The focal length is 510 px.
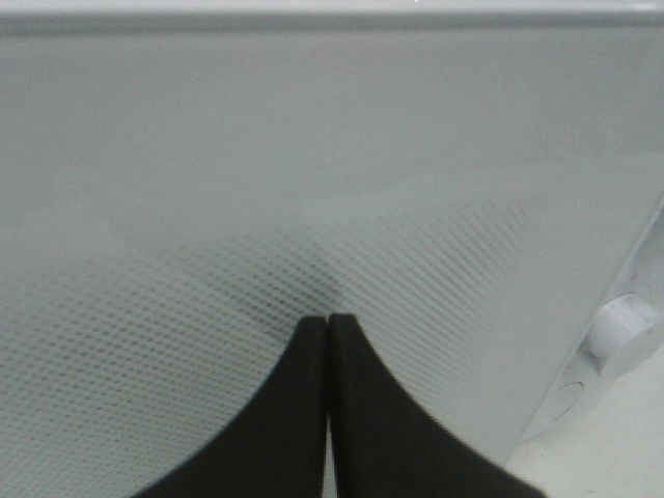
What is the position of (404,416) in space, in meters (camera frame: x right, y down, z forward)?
(0.011, 0.028, 0.077)

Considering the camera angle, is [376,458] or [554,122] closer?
[376,458]

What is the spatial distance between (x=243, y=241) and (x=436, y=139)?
0.164ft

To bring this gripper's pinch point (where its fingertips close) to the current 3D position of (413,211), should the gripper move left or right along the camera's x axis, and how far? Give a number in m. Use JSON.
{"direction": "right", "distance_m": 0.021}

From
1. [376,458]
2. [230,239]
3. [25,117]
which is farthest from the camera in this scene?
[230,239]

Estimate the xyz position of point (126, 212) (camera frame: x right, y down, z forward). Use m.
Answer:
(-0.040, -0.003, 0.100)

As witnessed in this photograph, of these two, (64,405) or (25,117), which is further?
(64,405)

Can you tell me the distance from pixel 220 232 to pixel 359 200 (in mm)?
33

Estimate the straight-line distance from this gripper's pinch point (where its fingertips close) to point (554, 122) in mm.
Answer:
81

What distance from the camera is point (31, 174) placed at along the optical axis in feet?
0.298

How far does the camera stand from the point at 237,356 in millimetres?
131

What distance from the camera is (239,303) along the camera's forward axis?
12.2cm

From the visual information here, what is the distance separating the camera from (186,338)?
0.121 m

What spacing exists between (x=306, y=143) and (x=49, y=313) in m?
0.063

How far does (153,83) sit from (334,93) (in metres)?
0.035

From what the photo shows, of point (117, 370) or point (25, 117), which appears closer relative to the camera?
point (25, 117)

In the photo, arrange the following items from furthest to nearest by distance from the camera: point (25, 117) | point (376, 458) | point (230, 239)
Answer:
point (230, 239), point (25, 117), point (376, 458)

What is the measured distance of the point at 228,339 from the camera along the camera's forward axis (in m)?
0.127

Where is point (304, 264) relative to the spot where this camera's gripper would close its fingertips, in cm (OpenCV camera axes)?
(-0.6, -2.3, 0.3)

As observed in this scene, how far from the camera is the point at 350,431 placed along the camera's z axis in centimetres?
7.4

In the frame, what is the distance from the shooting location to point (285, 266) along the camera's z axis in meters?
0.122

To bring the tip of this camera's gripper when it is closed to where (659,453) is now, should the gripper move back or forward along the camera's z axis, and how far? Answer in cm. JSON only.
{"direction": "forward", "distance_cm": 27.9}

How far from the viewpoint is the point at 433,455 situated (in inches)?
2.60

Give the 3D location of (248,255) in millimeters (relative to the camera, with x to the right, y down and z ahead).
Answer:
(-19, 7, 116)

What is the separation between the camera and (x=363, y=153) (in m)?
0.113

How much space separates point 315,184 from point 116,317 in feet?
0.171
